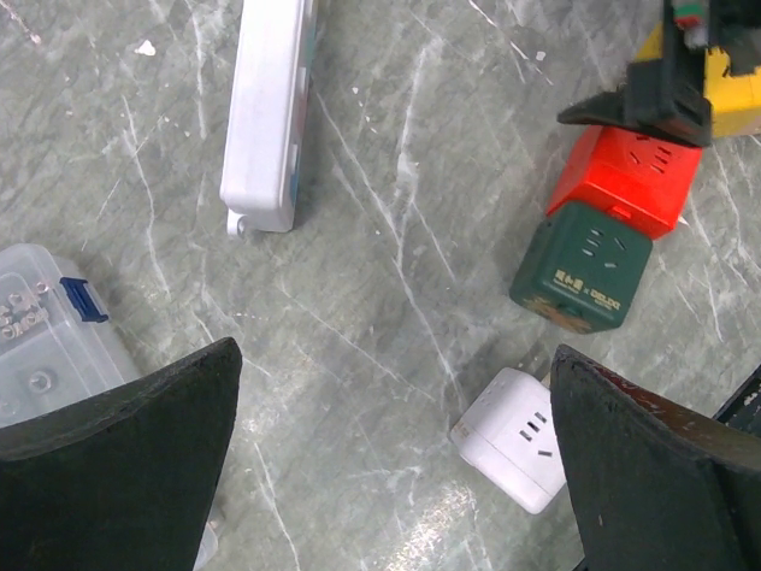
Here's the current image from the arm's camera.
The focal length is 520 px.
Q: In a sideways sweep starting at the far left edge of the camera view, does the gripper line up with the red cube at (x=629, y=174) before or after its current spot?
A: after
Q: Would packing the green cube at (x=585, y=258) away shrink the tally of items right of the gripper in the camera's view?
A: yes
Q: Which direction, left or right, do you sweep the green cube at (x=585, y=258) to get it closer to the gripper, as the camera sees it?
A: left
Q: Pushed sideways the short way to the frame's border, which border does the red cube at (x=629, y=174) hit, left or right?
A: right
